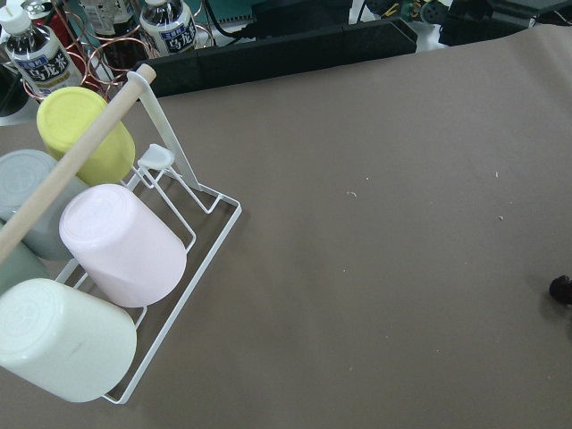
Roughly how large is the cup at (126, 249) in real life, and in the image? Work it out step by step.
Physical size: about 10.0 cm
Edge pixels: (77, 196), (167, 293)
Size in pixels = sqrt((167 - 77)^2 + (293 - 196)^2) = 132 px
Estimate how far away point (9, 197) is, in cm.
29.8
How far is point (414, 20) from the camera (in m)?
0.70
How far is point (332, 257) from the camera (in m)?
0.44
